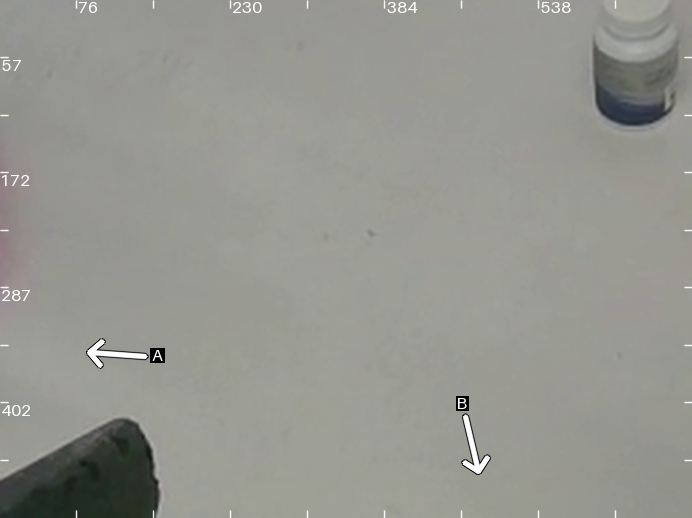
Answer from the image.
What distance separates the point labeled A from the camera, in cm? 63.6
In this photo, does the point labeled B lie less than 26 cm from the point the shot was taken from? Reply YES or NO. NO
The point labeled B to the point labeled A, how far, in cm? 24.7
